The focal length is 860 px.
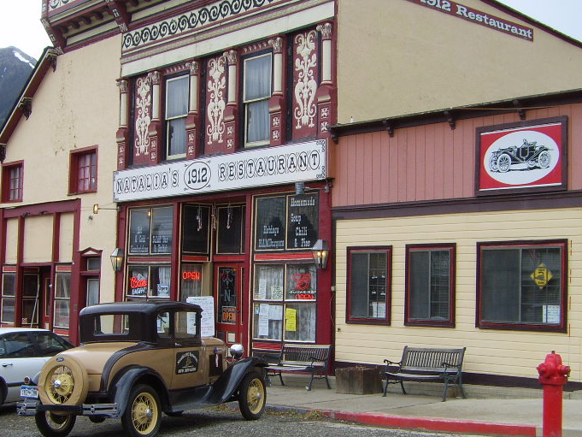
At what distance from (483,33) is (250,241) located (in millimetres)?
8357

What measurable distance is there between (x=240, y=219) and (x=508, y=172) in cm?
823

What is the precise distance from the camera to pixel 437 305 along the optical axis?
16.8 meters

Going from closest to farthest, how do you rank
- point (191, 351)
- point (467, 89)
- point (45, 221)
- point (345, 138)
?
point (191, 351) < point (345, 138) < point (467, 89) < point (45, 221)

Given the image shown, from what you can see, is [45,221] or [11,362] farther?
[45,221]

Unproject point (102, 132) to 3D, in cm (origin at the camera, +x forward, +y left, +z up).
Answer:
(2534, 560, 253)

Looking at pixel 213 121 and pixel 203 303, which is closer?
pixel 203 303

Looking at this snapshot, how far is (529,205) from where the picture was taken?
1569 centimetres

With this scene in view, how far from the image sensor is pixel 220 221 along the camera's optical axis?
22747 mm

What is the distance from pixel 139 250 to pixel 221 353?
34.3 feet

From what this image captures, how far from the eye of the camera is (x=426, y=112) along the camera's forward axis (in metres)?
16.8

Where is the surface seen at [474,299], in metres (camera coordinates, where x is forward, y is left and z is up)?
(16.25, -3.46, -1.53)

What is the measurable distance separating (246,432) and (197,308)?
2.22 m

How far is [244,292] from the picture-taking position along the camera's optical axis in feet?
67.8

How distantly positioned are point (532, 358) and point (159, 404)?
22.9 ft

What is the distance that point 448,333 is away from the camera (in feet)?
54.4

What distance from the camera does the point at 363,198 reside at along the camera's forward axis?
18199 mm

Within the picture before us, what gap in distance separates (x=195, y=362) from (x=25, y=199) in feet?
55.8

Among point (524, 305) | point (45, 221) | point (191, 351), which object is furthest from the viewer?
point (45, 221)

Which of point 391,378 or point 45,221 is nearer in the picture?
point 391,378

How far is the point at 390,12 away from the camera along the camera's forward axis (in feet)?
66.3

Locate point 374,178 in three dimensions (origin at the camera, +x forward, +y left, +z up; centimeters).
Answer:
(1802, -175, 84)

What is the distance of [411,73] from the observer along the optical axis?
2069cm
